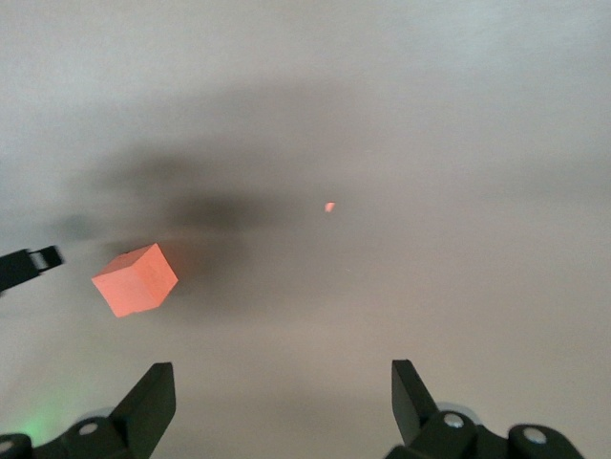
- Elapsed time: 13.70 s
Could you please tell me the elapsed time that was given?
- The elapsed time given is 13.70 s.
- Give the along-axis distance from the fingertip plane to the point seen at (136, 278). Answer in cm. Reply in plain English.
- It's 24.8 centimetres.
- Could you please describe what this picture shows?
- Two black gripper fingers reach in from the bottom of a view of a plain pale grey surface, with an orange-red block, a tiny orange-red speck and part of a black object at the left edge.
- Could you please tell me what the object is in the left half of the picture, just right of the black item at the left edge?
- It is an orange-red cube-shaped block.
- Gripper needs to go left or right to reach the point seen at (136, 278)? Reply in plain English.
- Looks like left.
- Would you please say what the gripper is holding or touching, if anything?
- Nothing, as far as visible.
